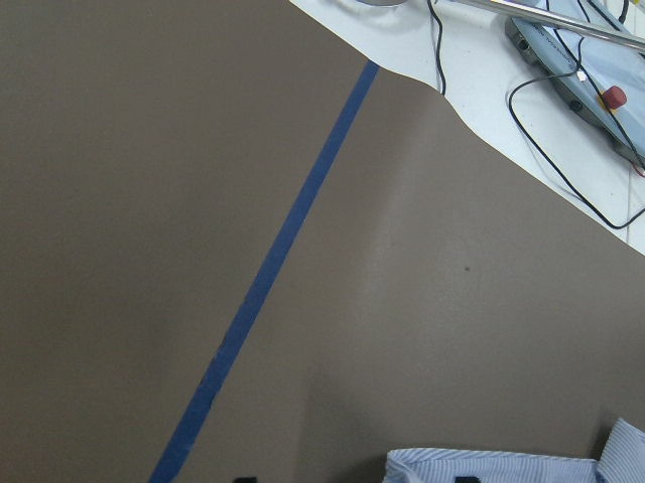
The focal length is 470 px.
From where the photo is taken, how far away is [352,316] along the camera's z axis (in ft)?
0.875

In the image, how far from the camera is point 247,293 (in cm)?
24.5

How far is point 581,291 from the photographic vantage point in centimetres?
35.7

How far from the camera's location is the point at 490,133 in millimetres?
551

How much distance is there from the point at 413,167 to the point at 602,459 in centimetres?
23.0

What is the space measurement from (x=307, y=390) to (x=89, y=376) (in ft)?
0.336

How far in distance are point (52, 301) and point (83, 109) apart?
10.3cm

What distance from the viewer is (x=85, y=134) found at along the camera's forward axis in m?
0.239

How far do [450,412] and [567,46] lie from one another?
570 millimetres

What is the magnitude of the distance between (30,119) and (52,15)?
0.222 ft

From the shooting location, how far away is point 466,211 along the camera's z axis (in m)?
0.335

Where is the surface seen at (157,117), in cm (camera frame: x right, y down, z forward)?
(-9.1, -7.1, 26.0)

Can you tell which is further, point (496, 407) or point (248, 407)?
point (496, 407)

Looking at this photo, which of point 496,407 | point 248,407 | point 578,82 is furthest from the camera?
point 578,82

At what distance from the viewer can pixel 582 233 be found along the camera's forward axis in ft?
1.254

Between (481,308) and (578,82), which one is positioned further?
(578,82)

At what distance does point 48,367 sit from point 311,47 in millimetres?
255

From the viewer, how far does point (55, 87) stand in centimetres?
24.1

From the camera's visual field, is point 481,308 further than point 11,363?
Yes

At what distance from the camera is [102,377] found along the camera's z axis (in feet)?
0.670

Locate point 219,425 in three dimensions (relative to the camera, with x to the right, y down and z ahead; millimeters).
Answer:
(-48, 84, 217)

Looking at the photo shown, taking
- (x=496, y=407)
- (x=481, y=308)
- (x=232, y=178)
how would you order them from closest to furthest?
(x=232, y=178)
(x=496, y=407)
(x=481, y=308)

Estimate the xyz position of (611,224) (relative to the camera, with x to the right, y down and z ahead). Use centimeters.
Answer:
(36.1, -2.4, 58.6)
